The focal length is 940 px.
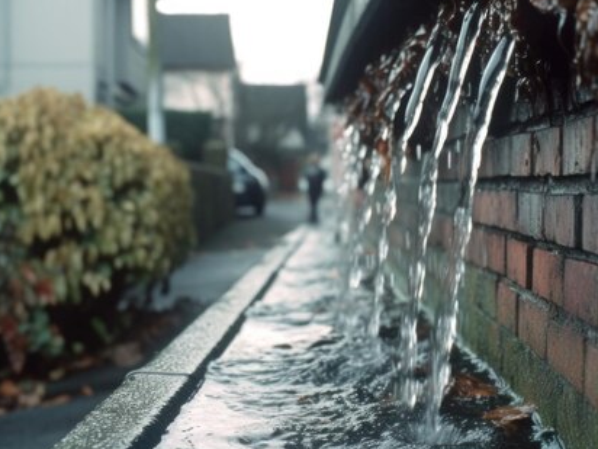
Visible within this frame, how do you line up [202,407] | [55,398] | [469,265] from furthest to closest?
[55,398]
[469,265]
[202,407]

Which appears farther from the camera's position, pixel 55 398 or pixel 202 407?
pixel 55 398

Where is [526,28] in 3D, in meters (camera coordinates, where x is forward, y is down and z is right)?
(2.01, -0.41, 0.48)

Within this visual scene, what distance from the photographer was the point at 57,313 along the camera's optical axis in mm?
6674

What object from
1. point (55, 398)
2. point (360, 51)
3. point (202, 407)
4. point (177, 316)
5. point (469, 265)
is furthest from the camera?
point (177, 316)

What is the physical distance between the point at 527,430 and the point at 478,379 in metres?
0.56

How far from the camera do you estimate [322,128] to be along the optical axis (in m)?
55.5

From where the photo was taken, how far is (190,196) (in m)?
9.08

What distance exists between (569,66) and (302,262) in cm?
601

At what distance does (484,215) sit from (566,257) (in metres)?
1.02

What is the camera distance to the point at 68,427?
198 inches

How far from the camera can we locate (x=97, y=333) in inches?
275

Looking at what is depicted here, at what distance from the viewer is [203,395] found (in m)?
2.87

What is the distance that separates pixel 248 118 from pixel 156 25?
40368mm

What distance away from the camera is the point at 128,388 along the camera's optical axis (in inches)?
108

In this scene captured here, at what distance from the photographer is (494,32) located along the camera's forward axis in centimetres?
228

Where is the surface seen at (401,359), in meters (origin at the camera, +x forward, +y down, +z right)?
(3.24, 0.46, 0.35)

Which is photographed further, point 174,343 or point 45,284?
point 45,284

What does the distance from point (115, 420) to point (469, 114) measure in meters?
1.45

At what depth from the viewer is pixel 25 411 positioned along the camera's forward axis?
17.9ft

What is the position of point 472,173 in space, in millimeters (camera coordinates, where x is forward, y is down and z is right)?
(2746, -147, 500)

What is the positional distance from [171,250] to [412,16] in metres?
4.65

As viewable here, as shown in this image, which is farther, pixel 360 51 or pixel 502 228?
pixel 360 51
